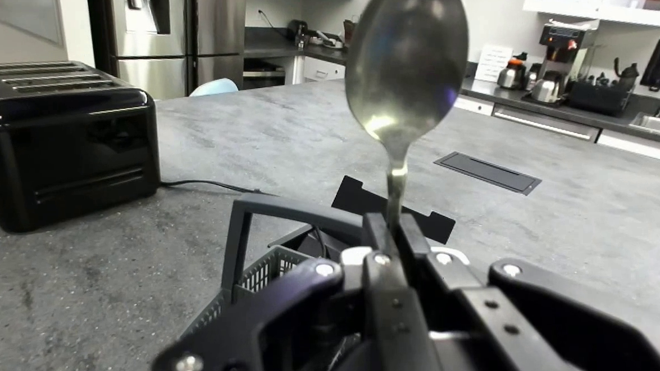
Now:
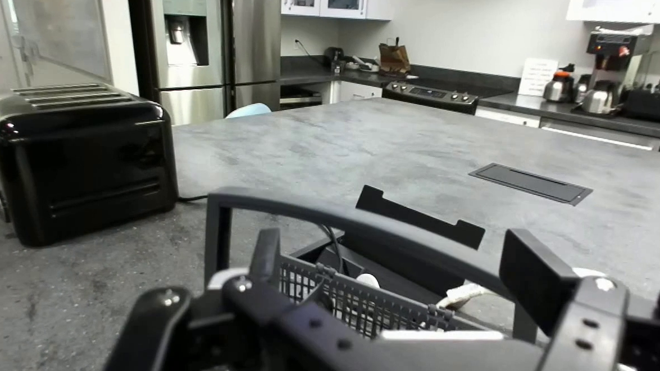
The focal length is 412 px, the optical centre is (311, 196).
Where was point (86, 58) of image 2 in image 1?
[34, 18]
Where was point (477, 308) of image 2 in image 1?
hidden
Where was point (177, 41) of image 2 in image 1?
[136, 6]
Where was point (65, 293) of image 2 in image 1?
[59, 281]
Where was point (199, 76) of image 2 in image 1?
[158, 45]
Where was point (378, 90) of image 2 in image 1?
[342, 67]
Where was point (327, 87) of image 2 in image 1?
[290, 62]
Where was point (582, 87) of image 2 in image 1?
[532, 76]
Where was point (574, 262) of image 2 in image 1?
[526, 248]
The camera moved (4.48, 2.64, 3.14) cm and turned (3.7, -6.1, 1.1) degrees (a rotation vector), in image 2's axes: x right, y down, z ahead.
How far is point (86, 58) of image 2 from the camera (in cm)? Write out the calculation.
Same point in image 1: (34, 18)
Lens distortion: small
With the camera's turn undone = (34, 18) rotated by (-3.7, 6.1, -1.1) degrees = (96, 63)
Shift in x = 96 − 86 = 10 px
Pixels from centre = 96 − 311 = -215 px
Depth = (focal length × move right − pixels from centre × move ahead) / shift = (412 × 4.48 − (-215) × 3.14) / 10 = (1845.76 − (-675.1)) / 10 = 2520.86 / 10 = 252.1 cm
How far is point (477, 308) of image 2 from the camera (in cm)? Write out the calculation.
Same point in image 1: hidden, so can't triangulate
Depth by eye ≈ 50.8 cm
